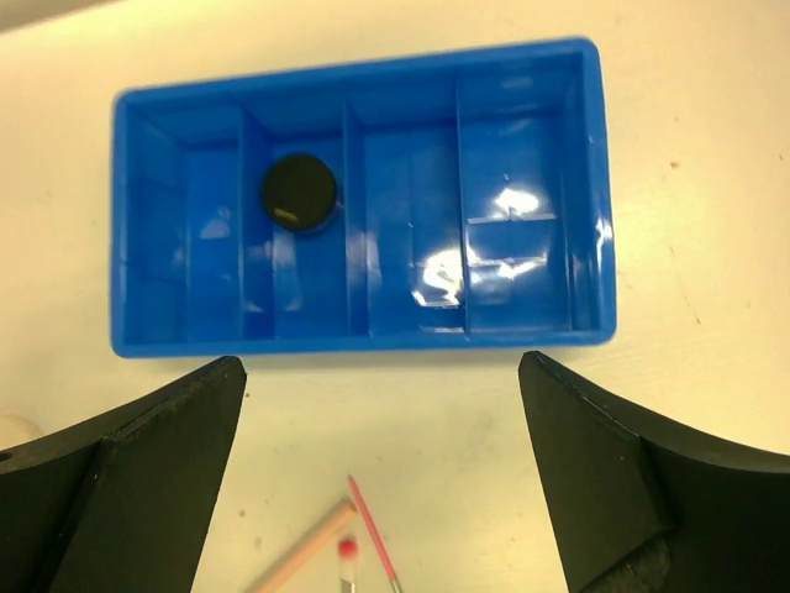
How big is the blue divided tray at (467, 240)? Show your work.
True span ≈ 34.1 cm
Edge pixels: (114, 209), (608, 191)
Span in the image = √((608 − 114)² + (209 − 191)²) = 494 px
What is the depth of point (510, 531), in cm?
37.6
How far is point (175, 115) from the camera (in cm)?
38.4
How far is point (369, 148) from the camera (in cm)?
40.9
